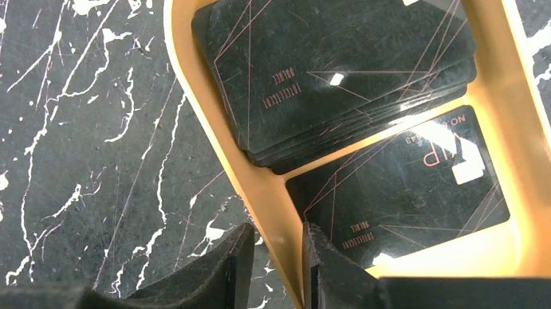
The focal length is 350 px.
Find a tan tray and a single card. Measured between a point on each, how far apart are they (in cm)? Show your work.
Tan tray: pixel (545, 194), depth ≈ 13.1 cm
Single card: pixel (402, 194), depth ≈ 15.1 cm
Offset across the image ≈ 4.9 cm
Depth offset = 15.1 - 13.1 = 2.0 cm
Total distance = √(offset across the image² + depth offset²) = √(4.9² + 2.0²) = 5.3 cm
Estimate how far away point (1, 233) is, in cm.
20.0
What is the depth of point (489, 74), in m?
0.130
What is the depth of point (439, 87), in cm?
12.0
